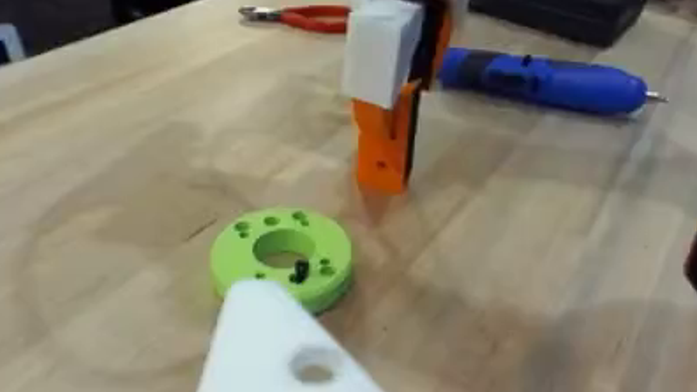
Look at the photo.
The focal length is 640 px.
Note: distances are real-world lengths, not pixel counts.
| Euclidean distance point (177, 52) to point (322, 115) | 19.6 centimeters |
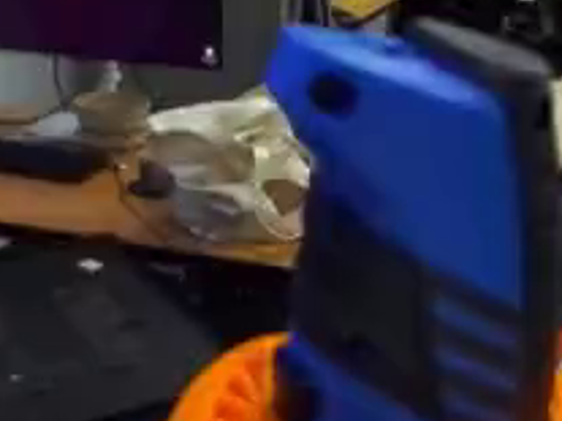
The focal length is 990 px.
| Euclidean distance point (137, 1) to point (55, 161) | 31.9 centimeters |
